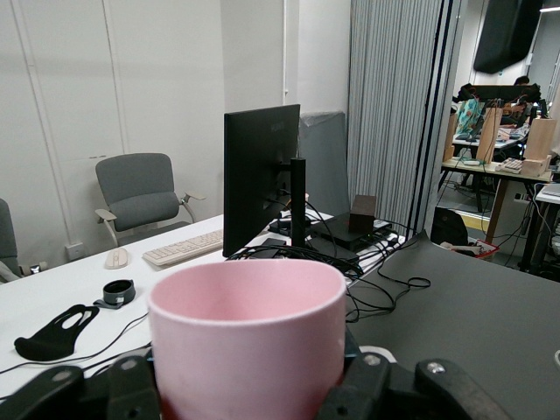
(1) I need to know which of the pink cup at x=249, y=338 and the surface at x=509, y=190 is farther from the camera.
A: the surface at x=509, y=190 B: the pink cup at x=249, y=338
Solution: A: the surface at x=509, y=190
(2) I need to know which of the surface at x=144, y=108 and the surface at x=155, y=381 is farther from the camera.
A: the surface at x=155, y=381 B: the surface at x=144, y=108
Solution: B: the surface at x=144, y=108
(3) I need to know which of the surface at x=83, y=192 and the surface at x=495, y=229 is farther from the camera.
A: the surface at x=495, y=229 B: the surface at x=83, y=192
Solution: A: the surface at x=495, y=229
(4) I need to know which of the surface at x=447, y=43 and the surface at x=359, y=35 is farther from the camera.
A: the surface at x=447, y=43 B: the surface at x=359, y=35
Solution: B: the surface at x=359, y=35
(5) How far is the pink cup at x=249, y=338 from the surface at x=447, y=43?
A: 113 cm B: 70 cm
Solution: A: 113 cm
